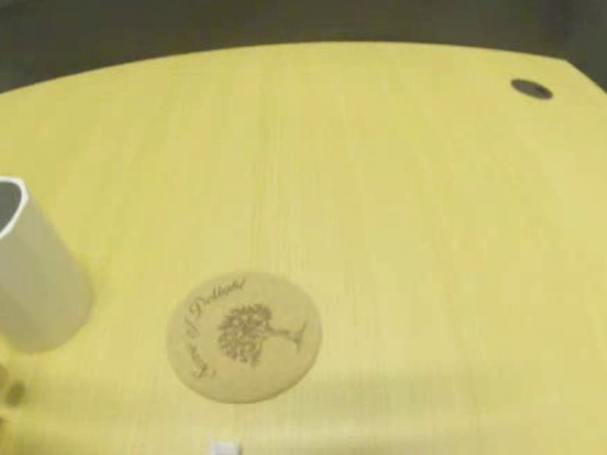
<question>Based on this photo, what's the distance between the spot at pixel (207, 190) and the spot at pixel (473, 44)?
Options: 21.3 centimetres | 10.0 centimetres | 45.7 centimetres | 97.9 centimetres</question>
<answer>45.7 centimetres</answer>
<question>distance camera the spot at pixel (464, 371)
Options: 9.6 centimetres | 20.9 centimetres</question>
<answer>20.9 centimetres</answer>
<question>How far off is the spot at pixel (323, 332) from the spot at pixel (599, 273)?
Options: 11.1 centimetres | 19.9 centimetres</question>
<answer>19.9 centimetres</answer>
